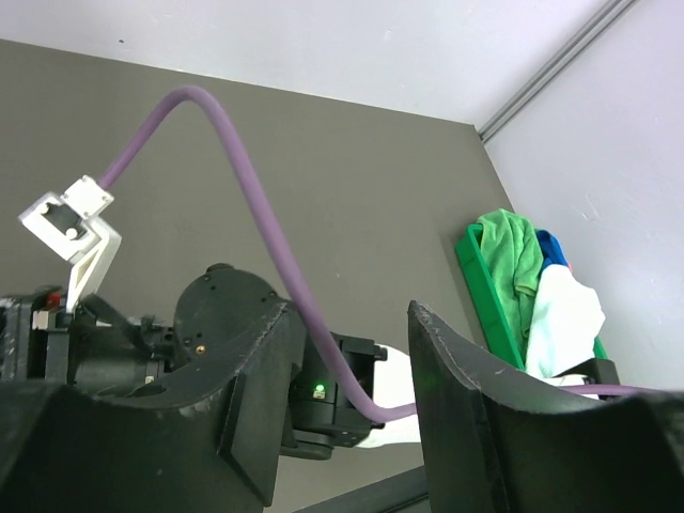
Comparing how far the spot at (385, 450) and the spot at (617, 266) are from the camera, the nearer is the spot at (385, 450).
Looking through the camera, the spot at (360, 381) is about 29.0 centimeters away.
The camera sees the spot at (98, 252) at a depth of 25.3 centimeters.
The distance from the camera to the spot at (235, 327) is 21.2 centimeters.
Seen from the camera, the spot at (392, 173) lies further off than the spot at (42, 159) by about 30.6 centimeters.
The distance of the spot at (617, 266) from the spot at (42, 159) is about 101.9 centimeters.
